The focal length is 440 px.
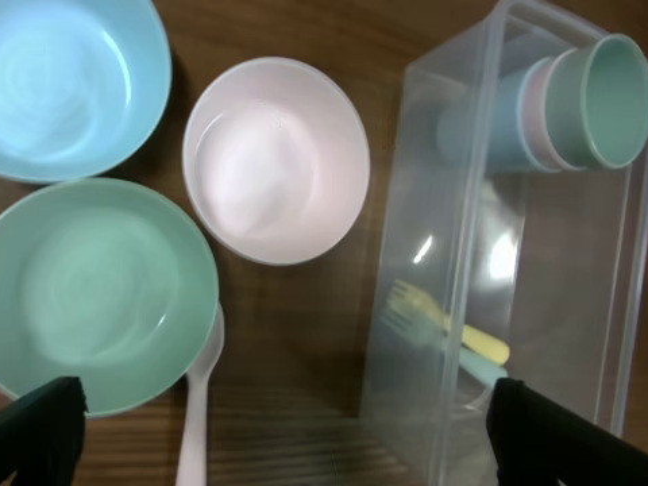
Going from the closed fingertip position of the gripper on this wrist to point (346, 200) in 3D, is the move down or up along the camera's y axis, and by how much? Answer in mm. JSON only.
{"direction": "up", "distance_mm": 62}

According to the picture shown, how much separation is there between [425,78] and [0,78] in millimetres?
273

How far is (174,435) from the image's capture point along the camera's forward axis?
0.275 meters

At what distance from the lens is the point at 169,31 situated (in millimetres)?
263

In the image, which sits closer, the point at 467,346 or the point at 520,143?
the point at 520,143

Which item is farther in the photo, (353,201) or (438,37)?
(438,37)

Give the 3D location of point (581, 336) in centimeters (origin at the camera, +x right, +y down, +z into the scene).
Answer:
(21.5, 7.9, 38.4)

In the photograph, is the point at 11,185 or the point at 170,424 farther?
the point at 170,424

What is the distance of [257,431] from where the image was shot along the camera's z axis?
0.304 m

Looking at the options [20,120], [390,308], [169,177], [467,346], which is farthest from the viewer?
[467,346]

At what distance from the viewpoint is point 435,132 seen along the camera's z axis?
1.000 ft

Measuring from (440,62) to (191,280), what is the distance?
22.5 cm

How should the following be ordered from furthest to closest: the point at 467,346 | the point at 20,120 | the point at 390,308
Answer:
the point at 467,346 → the point at 390,308 → the point at 20,120

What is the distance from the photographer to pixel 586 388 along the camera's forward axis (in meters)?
0.377

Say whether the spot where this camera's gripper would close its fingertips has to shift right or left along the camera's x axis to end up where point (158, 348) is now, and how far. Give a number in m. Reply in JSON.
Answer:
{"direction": "left", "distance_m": 0.090}

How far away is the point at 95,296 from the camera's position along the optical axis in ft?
0.812

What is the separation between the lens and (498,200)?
413 millimetres

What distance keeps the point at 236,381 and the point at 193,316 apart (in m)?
0.070

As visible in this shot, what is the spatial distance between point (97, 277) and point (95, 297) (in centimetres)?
1.2

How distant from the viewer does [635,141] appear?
0.948ft

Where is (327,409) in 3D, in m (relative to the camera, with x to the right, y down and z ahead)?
(0.002, 0.126, 0.332)

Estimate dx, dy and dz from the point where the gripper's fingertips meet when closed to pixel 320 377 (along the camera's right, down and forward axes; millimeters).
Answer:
(6, 66, 233)

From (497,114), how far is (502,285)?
0.179 metres

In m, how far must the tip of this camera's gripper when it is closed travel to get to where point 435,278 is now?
0.202

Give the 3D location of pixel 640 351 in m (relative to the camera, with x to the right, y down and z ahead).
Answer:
(0.371, 0.128, 0.542)

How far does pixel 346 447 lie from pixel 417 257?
6.34 inches

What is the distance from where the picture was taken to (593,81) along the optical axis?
0.966ft
